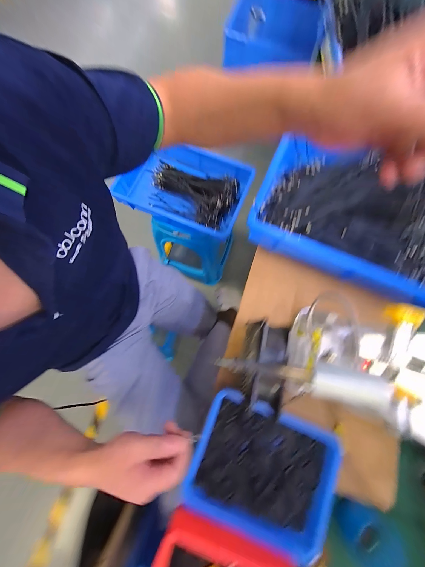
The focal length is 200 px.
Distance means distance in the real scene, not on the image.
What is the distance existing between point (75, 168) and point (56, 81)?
0.071 m

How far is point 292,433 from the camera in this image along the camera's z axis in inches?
13.15

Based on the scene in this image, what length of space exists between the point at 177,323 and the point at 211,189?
1.539 feet

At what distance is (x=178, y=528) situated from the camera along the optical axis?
0.888 ft

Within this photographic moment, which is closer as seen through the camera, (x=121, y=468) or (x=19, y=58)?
(x=19, y=58)

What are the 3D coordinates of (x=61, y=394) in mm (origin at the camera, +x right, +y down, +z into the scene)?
(-354, 260, 472)

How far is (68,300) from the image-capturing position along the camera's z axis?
27.0 cm

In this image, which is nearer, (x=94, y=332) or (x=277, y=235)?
(x=277, y=235)

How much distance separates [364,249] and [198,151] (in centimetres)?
62.8

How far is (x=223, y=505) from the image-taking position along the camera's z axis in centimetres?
30.4

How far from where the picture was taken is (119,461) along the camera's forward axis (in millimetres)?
249

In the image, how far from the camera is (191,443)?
27.1 centimetres

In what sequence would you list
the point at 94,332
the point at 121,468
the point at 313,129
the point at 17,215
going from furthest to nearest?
the point at 94,332
the point at 121,468
the point at 313,129
the point at 17,215

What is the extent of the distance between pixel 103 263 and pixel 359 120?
0.374 metres

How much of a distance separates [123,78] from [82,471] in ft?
1.591

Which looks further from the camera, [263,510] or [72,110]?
[263,510]

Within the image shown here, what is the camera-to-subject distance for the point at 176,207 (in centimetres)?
73.0

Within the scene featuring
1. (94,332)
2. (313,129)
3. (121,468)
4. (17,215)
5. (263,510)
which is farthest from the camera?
(94,332)

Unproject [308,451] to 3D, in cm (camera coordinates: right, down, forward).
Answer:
(15.6, 27.2, 32.5)

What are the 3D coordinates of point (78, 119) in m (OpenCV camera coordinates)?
(-0.136, -0.167, 0.204)

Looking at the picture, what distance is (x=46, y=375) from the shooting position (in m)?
0.482

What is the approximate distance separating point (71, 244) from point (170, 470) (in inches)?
12.33

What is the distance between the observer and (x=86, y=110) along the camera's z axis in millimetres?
208
